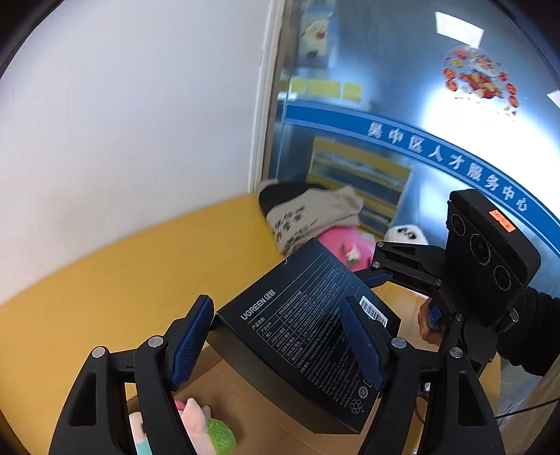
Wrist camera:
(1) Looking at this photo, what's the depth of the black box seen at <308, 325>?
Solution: 11.8 cm.
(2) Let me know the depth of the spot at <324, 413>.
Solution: 8.6 cm.
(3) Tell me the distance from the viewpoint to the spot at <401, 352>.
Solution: 6.6 cm.
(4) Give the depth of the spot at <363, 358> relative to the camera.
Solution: 8.0 cm.
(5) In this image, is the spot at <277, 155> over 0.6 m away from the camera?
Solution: Yes.
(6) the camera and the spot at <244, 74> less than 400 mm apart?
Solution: No.
